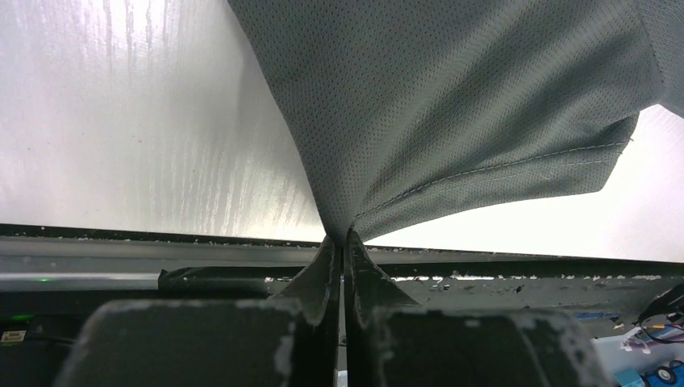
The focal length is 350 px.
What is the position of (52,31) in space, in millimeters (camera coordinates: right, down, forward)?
(-74, -41, 87)

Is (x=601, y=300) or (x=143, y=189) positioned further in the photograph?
(x=601, y=300)

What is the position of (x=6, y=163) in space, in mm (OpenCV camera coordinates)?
(-105, -10, 106)

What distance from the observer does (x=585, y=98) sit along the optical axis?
0.467 feet

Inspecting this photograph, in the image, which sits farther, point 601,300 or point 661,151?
point 601,300

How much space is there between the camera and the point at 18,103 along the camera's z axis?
96 mm

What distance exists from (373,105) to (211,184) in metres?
0.066

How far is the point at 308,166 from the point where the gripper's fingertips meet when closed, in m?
0.039

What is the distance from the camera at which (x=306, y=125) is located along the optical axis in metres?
0.118

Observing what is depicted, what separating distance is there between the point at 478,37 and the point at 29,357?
0.200 m

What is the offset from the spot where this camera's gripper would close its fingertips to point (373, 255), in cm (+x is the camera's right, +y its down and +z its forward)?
(1.6, 1.4, 3.8)

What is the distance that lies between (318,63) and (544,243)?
0.636 ft

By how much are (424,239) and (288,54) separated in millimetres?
123

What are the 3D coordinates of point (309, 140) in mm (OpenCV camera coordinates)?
(-13, -19, 121)

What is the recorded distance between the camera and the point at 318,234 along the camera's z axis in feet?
0.542

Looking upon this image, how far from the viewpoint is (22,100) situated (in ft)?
0.313

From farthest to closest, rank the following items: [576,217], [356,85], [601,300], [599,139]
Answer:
[601,300], [576,217], [599,139], [356,85]

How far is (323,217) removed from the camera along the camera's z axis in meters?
0.137

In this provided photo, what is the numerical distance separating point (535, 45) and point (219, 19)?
10.8 centimetres

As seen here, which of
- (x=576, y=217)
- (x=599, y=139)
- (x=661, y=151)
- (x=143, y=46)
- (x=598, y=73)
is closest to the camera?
(x=143, y=46)

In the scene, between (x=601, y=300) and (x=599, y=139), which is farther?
(x=601, y=300)

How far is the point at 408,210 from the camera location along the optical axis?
16.2cm

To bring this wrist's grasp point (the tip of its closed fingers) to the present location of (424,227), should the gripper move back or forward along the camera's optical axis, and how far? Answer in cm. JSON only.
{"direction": "forward", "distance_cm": 3.2}

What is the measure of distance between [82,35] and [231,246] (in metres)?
0.097

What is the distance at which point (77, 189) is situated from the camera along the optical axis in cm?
11.8

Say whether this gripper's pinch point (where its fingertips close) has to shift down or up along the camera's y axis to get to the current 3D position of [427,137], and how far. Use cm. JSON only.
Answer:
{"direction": "up", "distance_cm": 4.1}

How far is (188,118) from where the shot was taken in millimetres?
111
